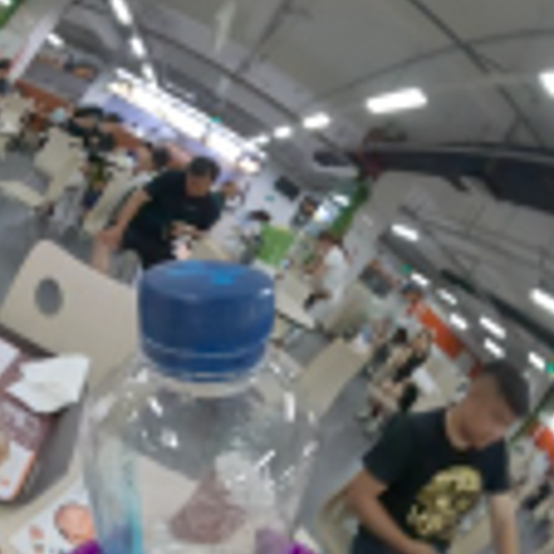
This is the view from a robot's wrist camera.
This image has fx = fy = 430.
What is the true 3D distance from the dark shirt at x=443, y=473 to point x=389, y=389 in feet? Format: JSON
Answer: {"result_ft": 11}
